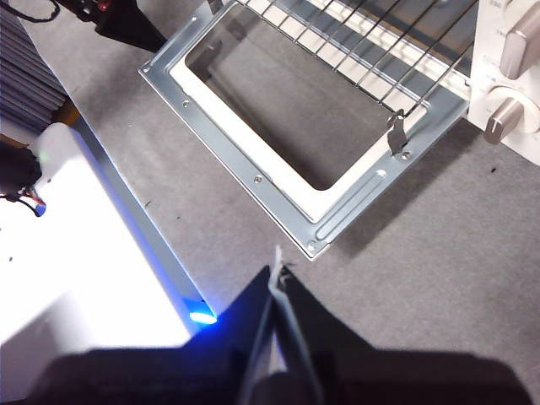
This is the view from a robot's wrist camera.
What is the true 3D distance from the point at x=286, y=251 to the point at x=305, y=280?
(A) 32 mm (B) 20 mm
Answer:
(A) 32 mm
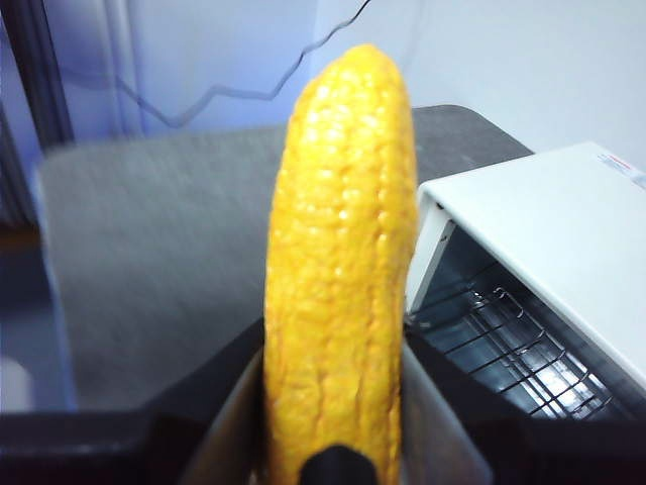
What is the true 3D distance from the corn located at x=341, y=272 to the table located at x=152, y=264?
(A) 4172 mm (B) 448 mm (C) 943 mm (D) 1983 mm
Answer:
(B) 448 mm
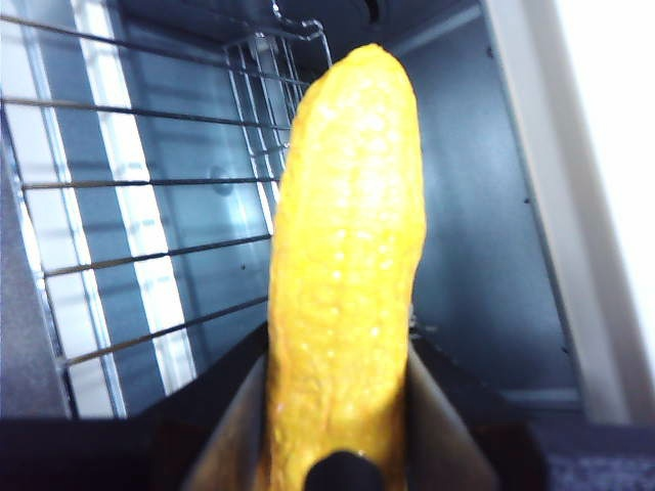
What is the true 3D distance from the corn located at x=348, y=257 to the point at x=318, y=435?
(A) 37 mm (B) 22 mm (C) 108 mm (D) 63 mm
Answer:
(A) 37 mm
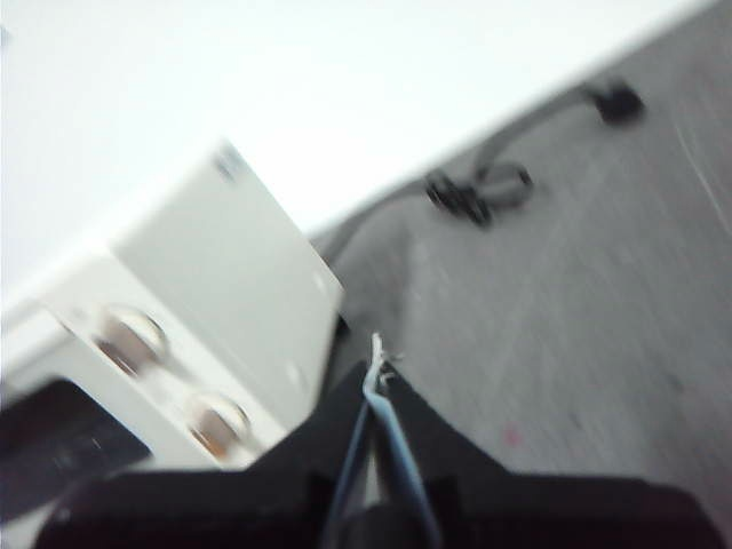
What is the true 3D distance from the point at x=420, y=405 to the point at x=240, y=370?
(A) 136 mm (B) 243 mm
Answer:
(B) 243 mm
